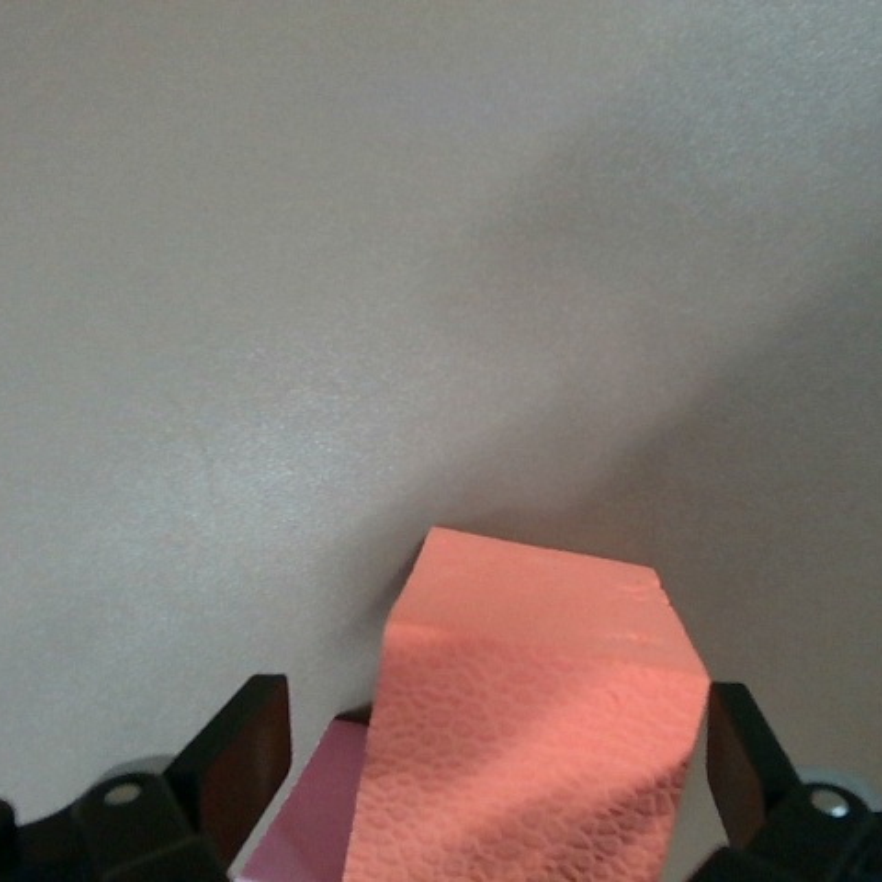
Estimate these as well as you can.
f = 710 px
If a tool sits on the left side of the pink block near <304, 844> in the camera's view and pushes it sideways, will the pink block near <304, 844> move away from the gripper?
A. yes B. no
B
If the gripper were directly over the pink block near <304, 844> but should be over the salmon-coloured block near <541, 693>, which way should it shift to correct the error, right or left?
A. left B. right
B
